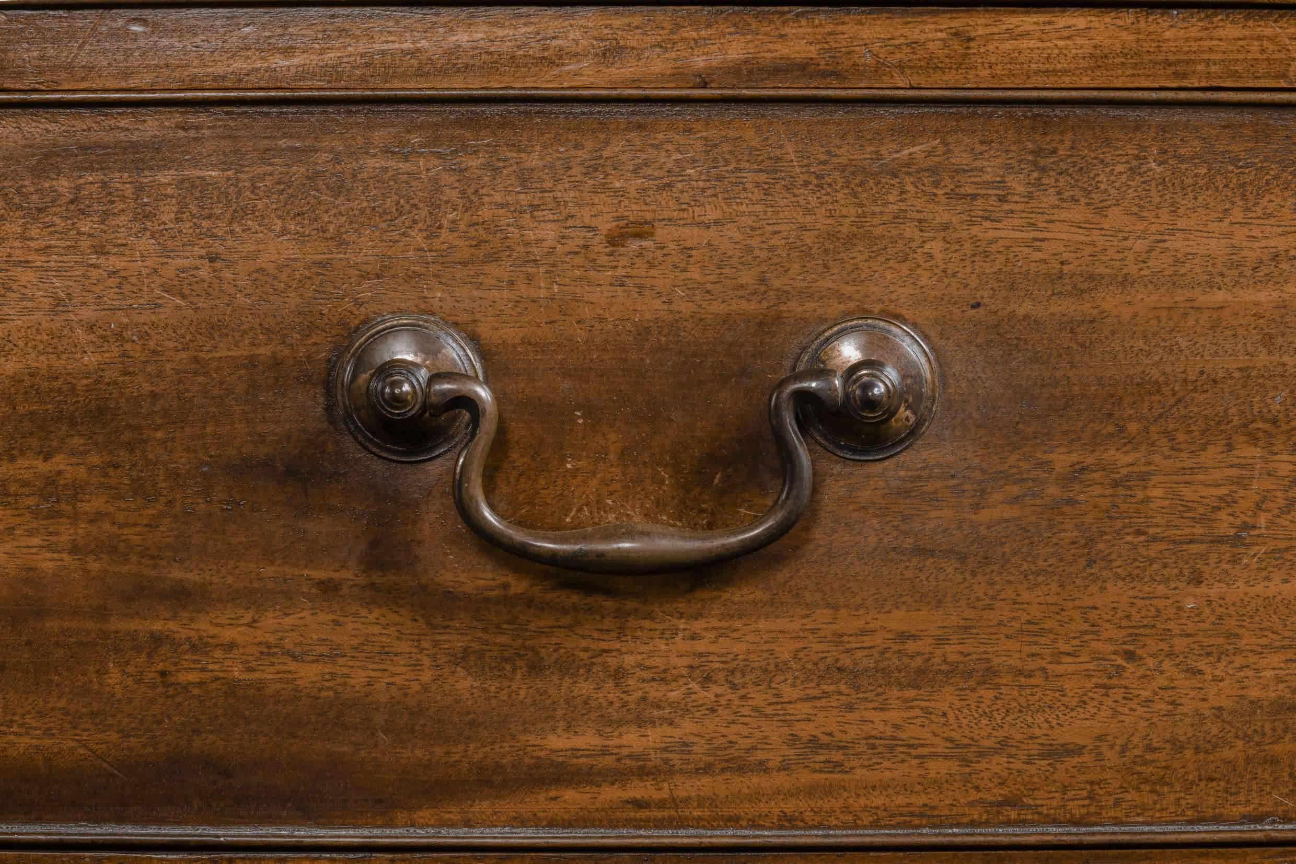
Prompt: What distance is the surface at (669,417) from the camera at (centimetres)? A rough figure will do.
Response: 25

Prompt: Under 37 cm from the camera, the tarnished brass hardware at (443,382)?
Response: Yes.

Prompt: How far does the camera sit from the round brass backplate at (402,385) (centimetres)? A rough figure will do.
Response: 23

